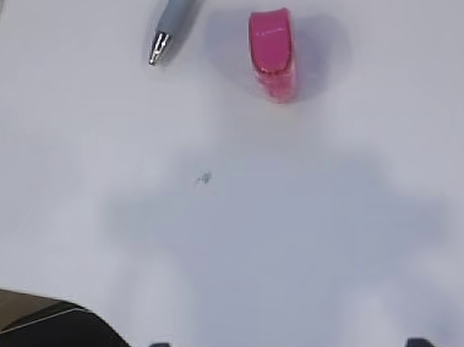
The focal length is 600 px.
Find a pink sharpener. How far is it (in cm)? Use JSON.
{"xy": [273, 53], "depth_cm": 26.3}
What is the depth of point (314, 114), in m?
0.298
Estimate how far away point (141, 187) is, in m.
0.304
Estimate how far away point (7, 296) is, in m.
1.077
